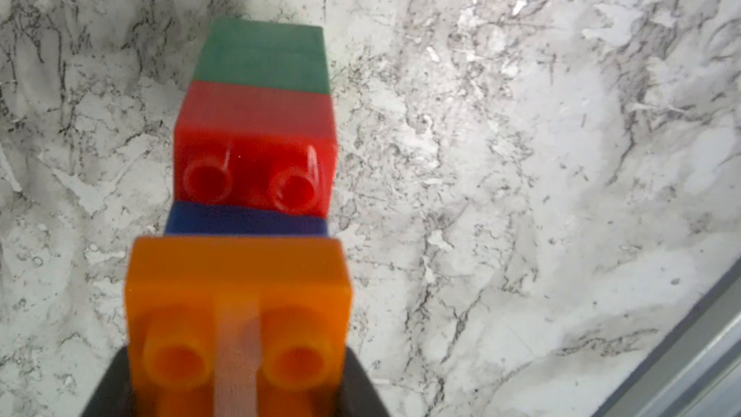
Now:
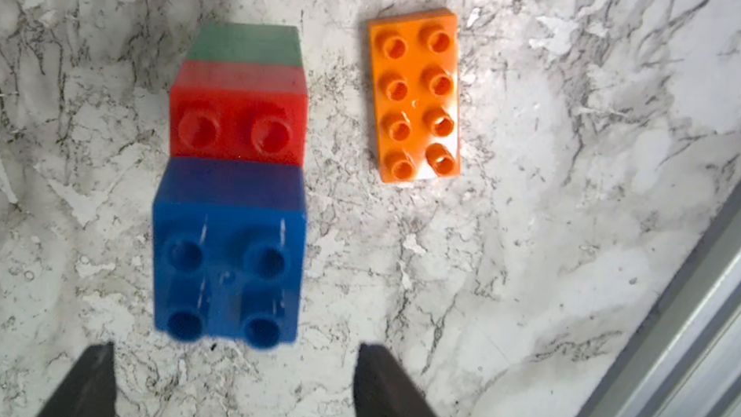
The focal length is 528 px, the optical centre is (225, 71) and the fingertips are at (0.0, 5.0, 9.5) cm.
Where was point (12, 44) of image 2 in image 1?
[6, 30]
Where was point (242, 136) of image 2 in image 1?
[258, 187]
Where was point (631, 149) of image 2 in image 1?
[689, 148]
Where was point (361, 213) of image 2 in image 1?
[384, 208]
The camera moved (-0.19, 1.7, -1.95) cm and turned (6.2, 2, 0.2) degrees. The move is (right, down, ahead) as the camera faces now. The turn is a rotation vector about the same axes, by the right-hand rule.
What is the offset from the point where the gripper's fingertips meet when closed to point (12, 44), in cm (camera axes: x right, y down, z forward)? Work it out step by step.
Same point in image 1: (6, 30)
Lens distortion: small
Corrected for the turn = (6, 30) rotated by (-6.2, -2, -0.2) degrees = (-15, 88)
Disparity in y = 88 − 44 = 44 px
Pixels from centre = 88 − 71 = 17 px
Depth = (focal length × move down − pixels from centre × move ahead) / disparity = (528 × 1.7 − 17 × (-1.95)) / 44 = (897.6 − (-33.15)) / 44 = 930.75 / 44 = 21.2 cm
Right of the camera = (x − centre x) × depth / focal length = (12 − 225) × 21.2 / 528 = -8.6 cm
Down from the camera = (y − centre y) × depth / focal length = (44 − 71) × 21.2 / 528 = -1.1 cm
Offset = (right, down, depth) − fingertips = (-8.6, -1.1, 21.2) − (0.0, 5.0, 9.5) = (-8.6, -6.1, 11.7) cm
Would the fingertips close on that exact spot? no
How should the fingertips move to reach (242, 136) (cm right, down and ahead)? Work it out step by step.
Same point in image 1: (258, 187)
Lens distortion: small
Corrected for the turn = (258, 187) rotated by (-6.2, -2, -0.2) degrees = (241, 248)
Disparity in y = 248 − 136 = 112 px
Pixels from centre = 248 − 71 = 177 px
Depth = (focal length × move down − pixels from centre × move ahead) / disparity = (528 × 1.7 − 177 × (-1.95)) / 112 = (897.6 − (-345.15)) / 112 = 1242.75 / 112 = 11.1 cm
Right of the camera = (x − centre x) × depth / focal length = (242 − 225) × 11.1 / 528 = 0.4 cm
Down from the camera = (y − centre y) × depth / focal length = (136 − 71) × 11.1 / 528 = 1.4 cm
Offset = (right, down, depth) − fingertips = (0.4, 1.4, 11.1) − (0.0, 5.0, 9.5) = (0.4, -3.6, 1.6) cm
Would the fingertips close on that exact spot? no
